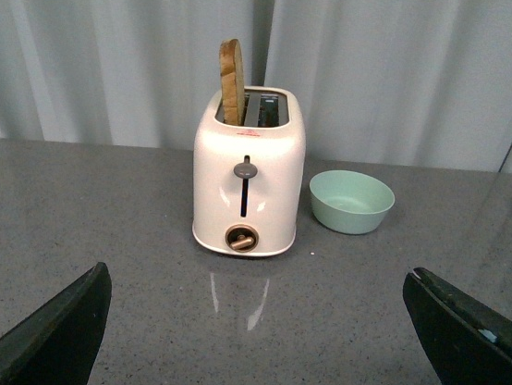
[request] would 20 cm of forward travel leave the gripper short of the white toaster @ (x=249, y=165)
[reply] Yes.
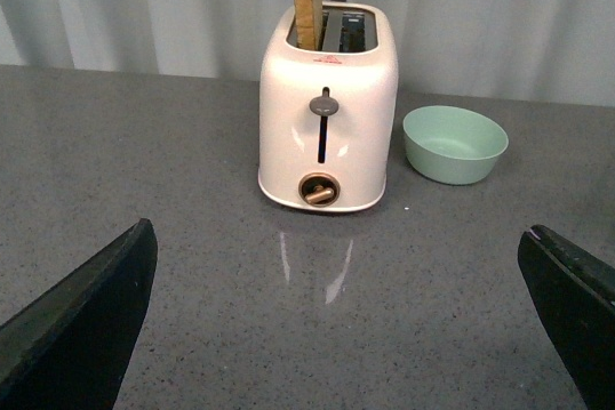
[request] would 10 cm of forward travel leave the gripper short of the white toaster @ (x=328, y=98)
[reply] Yes.
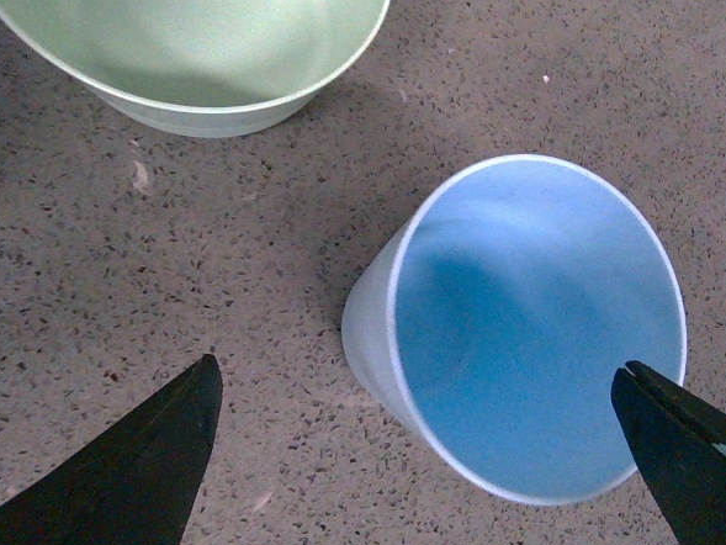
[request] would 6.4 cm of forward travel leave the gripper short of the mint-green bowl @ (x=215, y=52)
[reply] Yes.
